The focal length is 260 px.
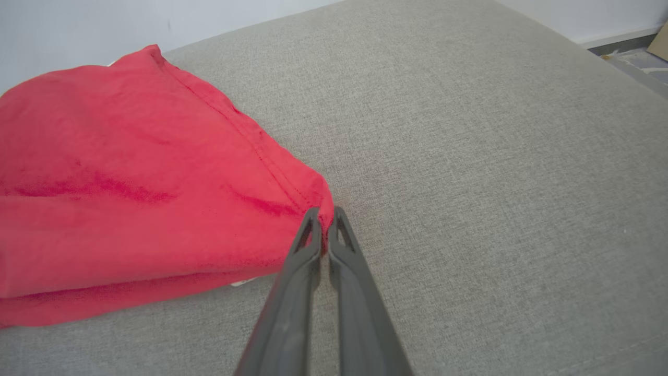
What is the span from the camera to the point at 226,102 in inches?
8.52

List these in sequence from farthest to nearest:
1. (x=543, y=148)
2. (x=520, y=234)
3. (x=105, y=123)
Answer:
(x=105, y=123) → (x=543, y=148) → (x=520, y=234)

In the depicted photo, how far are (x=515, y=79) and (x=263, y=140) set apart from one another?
20.2 cm

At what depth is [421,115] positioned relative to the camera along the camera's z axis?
0.185m

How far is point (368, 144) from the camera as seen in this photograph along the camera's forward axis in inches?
6.99

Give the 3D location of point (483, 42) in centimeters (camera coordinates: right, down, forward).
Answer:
(13.8, -15.4, 23.1)

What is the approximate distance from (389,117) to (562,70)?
15.1 cm

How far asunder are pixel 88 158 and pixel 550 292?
0.311 metres

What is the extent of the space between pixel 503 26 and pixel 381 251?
10.71 inches

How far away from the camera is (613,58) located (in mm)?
647

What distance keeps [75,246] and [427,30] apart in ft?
1.121

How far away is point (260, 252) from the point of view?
14.2 cm

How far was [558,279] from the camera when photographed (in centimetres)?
12.3

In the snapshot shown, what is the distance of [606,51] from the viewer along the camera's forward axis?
0.658m

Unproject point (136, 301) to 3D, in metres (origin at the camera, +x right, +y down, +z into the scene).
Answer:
(-0.118, 0.056, 0.148)

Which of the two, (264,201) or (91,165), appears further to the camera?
(91,165)

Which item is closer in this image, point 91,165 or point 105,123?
point 91,165

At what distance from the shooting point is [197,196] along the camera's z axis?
0.561 feet

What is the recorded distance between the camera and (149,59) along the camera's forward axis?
0.835 ft

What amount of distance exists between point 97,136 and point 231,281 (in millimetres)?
173

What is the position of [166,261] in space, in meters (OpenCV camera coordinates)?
(-0.094, 0.030, 0.141)

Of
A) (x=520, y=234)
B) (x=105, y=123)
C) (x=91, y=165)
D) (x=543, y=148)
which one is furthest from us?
(x=105, y=123)

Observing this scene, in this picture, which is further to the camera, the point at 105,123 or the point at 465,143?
the point at 105,123
